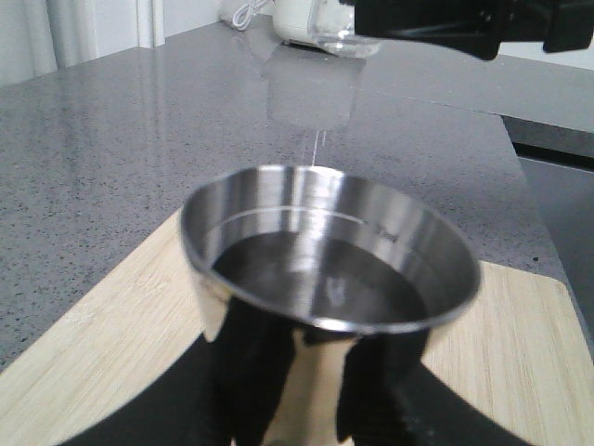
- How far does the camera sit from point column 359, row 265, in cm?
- 9.5 cm.
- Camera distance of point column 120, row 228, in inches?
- 13.6 in.
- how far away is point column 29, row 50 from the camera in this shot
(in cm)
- 59.8 cm.
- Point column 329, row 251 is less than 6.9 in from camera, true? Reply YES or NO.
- YES.
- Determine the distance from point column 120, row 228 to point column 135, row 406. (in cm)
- 29.6 cm.
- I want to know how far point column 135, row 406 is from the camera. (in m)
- 0.069 m.
